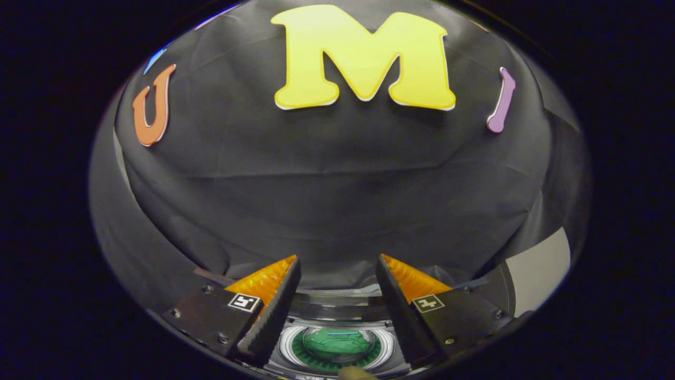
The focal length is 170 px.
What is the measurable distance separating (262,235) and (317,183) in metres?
0.247

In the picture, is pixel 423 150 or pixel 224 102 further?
pixel 423 150

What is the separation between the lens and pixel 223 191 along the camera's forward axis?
1.273 ft

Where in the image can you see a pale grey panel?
(540, 269)

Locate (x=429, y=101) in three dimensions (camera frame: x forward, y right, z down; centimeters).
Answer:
(26.7, 18.0, -21.5)

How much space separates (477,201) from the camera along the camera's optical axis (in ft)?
1.489

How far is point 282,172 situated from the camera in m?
0.369

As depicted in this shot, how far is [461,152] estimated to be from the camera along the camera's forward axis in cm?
36.1

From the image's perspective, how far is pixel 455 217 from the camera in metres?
0.478

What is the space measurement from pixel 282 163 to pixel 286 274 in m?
0.297

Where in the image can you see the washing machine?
(337, 316)

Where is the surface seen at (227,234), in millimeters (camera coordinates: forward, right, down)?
(439, -373, 158)

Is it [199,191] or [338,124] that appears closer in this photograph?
[338,124]

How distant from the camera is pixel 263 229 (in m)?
0.440

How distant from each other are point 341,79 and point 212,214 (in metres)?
0.558

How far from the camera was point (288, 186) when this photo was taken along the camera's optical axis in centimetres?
39.2

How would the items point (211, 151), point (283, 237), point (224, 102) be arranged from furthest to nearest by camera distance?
point (283, 237) > point (211, 151) > point (224, 102)

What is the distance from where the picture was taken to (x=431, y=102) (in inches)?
10.58

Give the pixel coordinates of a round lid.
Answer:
[337, 345]

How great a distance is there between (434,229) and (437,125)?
1.191 ft
